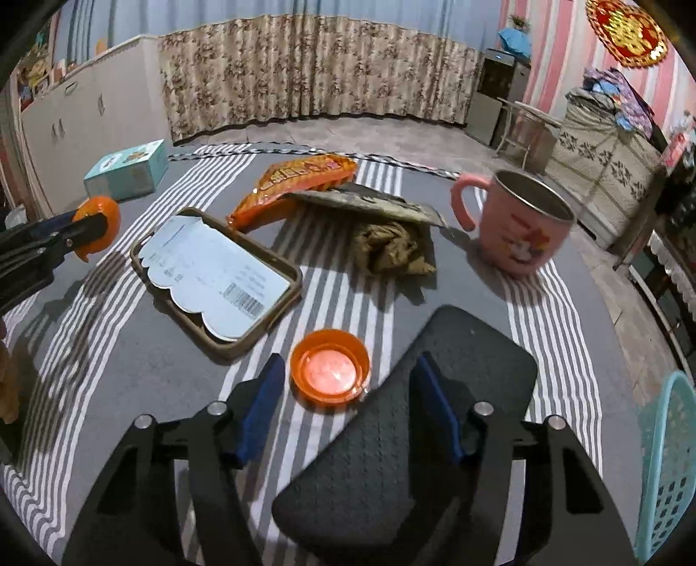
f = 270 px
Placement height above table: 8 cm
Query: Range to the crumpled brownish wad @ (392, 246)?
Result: Approximately 0.152 m.
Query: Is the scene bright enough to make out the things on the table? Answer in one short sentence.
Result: Yes, the scene is lit well enough to see the things on the table clearly.
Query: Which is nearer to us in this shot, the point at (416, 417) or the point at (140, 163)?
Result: The point at (416, 417).
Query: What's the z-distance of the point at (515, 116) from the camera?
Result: Approximately 1.711 m.
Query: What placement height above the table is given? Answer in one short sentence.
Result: The placement height given is 8 cm.
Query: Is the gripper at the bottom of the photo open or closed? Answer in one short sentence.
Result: The gripper at the bottom is open.
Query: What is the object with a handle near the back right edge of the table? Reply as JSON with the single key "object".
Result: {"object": "pink mug"}
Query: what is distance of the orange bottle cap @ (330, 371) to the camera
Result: Approximately 0.132 m.
